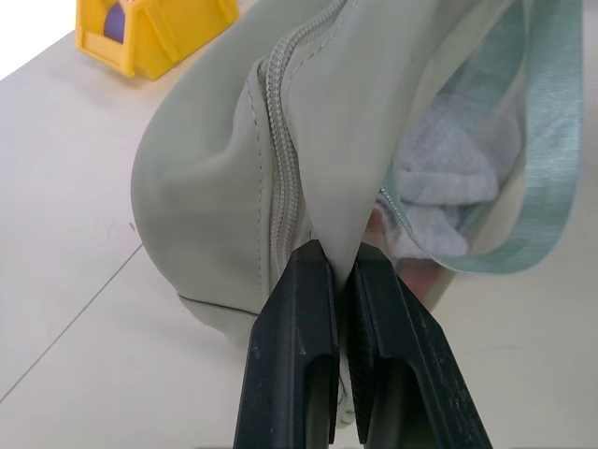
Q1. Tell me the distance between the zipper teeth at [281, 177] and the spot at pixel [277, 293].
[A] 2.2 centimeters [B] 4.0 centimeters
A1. B

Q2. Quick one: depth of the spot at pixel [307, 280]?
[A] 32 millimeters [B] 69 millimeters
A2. B

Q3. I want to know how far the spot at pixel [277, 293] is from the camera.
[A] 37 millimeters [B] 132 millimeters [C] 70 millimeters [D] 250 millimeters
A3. C

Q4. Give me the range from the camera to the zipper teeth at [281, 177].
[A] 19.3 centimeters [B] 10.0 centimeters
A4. B

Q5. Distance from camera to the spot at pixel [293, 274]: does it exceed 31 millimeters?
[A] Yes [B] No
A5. A

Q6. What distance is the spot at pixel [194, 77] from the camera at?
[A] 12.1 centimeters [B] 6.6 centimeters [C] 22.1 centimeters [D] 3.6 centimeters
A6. A

